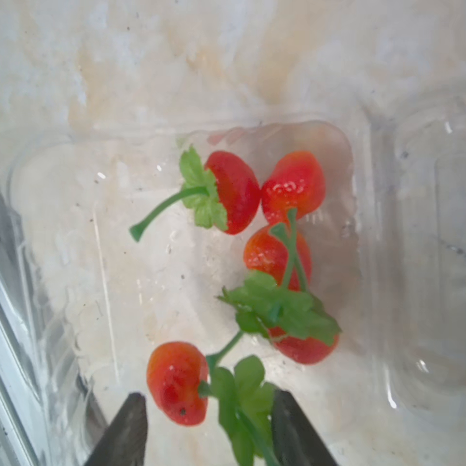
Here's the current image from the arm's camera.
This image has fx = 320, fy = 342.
end effector to the strawberries axial - 1.6 in
end effector centering move for the strawberries - Right by 0.3 in, up by 1.7 in
